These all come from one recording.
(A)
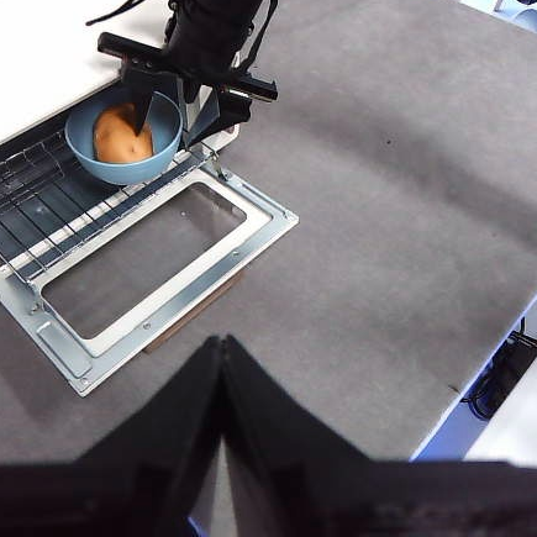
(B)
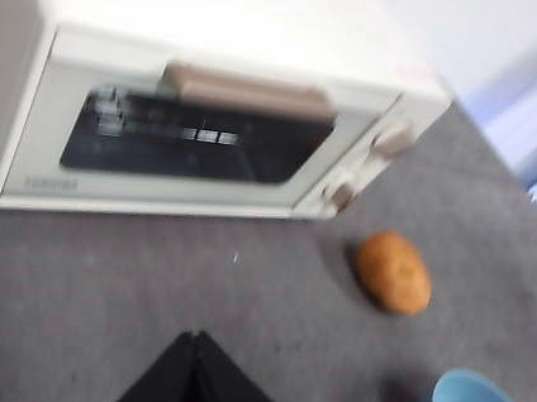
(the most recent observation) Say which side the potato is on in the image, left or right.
right
